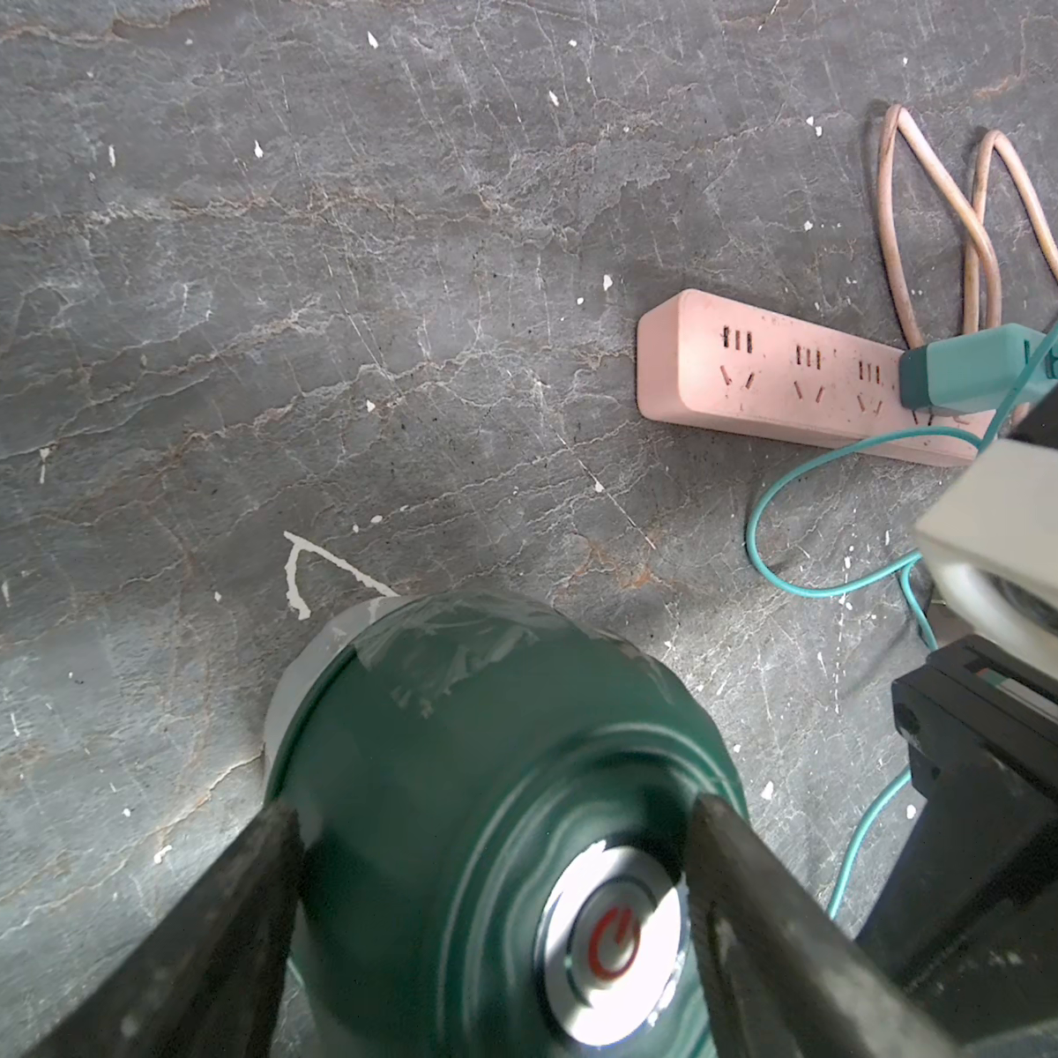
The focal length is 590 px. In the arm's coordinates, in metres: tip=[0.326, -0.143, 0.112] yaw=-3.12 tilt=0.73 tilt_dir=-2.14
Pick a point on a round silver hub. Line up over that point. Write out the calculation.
Round silver hub: pixel (607, 942)
Spot straight below the gripper: (490, 840)
Error right in the image ≈ 0.012 m
Error up in the image ≈ -0.010 m
Image right, in the arm's axes = (cos(yaw), sin(yaw)) = (cos(-3.12), sin(-3.12)) = (-1.000, -0.022)
Image up, in the arm's axes = (-sin(yaw), cos(yaw)) = (0.022, -1.000)
Move = error right · image right + error up · image up = 0.012 · (-1.000, -0.022) + (-0.010) · (0.022, -1.000) = (-0.012, 0.010) m
Goal = tip + move = (0.326, -0.143) + (-0.012, 0.010) = (0.314, -0.133) m
Distance to move = √((-0.012)² + 0.010²) = 0.016 m
Lined up before moving (within 0.02 m)? 0.016 < 0.02, so yes
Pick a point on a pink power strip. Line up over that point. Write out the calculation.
Pink power strip: pixel (772, 375)
Spot straight below the gripper: (490, 840)
Error right in the image ≈ 0.161 m
Error up in the image ≈ 0.116 m
Image right, in the arm's axes = (cos(yaw), sin(yaw)) = (cos(-3.12), sin(-3.12)) = (-1.000, -0.022)
Image up, in the arm's axes = (-sin(yaw), cos(yaw)) = (0.022, -1.000)
Move = error right · image right + error up · image up = 0.161 · (-1.000, -0.022) + 0.116 · (0.022, -1.000) = (-0.158, -0.120) m
Goal = tip + move = (0.326, -0.143) + (-0.158, -0.120) = (0.168, -0.263) m
Distance to move = √((-0.158)² + (-0.120)²) = 0.198 m
Lined up before moving (within 0.02 m)? 0.198 ≥ 0.02, so no
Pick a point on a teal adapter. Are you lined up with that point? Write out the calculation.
Teal adapter: pixel (967, 368)
Spot straight below the gripper: (490, 840)
Error right in the image ≈ 0.249 m
Error up in the image ≈ 0.124 m
Image right, in the arm's axes = (cos(yaw), sin(yaw)) = (cos(-3.12), sin(-3.12)) = (-1.000, -0.022)
Image up, in the arm's axes = (-sin(yaw), cos(yaw)) = (0.022, -1.000)
Move = error right · image right + error up · image up = 0.249 · (-1.000, -0.022) + 0.124 · (0.022, -1.000) = (-0.246, -0.129) m
Goal = tip + move = (0.326, -0.143) + (-0.246, -0.129) = (0.080, -0.272) m
Distance to move = √((-0.246)² + (-0.129)²) = 0.278 m
Lined up (within 0.02 m)? 0.278 ≥ 0.02, so no
